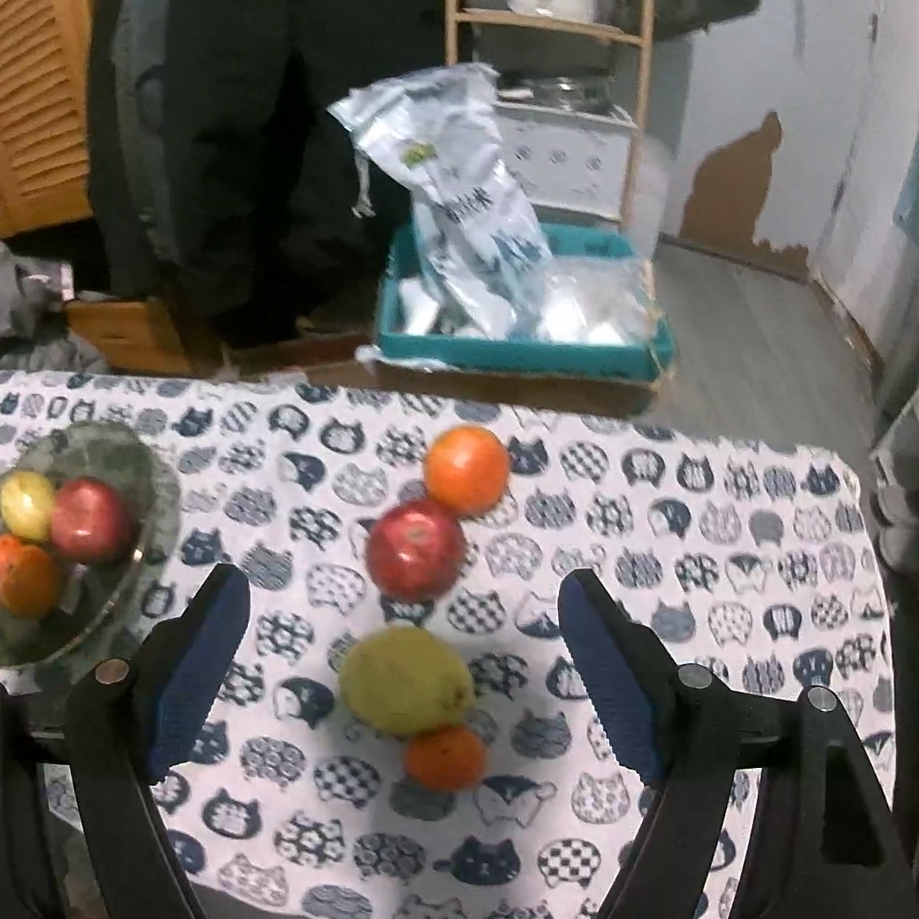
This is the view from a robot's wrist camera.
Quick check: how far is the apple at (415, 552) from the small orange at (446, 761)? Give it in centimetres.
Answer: About 13.0cm apart.
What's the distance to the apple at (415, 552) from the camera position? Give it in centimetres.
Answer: That's 30.1cm.
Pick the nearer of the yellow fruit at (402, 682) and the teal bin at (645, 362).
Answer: The yellow fruit sits closer.
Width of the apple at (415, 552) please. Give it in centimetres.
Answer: I'd estimate 6.6cm.
